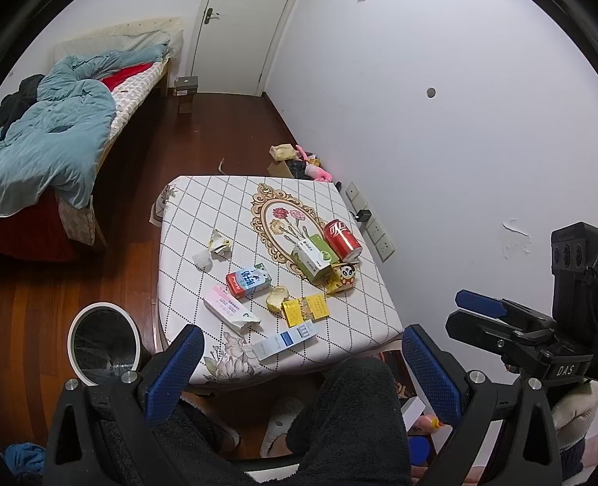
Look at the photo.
Prompt: What's the distance to the table @ (363, 303) from the camera position? Measure in metres.
Response: 0.578

Prompt: distance the table @ (363, 303) and point (274, 303)
Measure in metres.
Response: 0.233

Prompt: Please give distance of point (312, 119) from point (197, 178). Measure in metres.
Response: 1.156

Prompt: Calculate the distance from point (121, 390) to point (358, 155). Measure in metres.
Response: 1.244

